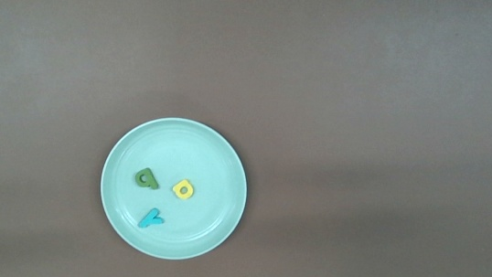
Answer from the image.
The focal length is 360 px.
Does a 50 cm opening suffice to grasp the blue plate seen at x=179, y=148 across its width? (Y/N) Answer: Y.
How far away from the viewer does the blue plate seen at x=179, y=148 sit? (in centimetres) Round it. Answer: The estimated depth of the blue plate seen at x=179, y=148 from the camera is 49 cm.
